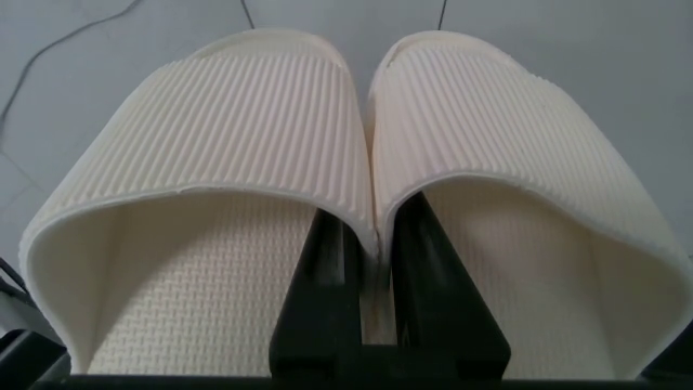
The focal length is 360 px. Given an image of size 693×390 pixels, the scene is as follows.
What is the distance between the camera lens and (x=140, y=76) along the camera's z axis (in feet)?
2.61

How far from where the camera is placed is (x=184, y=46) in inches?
31.46

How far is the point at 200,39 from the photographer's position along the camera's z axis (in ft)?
2.66

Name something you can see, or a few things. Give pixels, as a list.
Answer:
- white slippers (347,163)
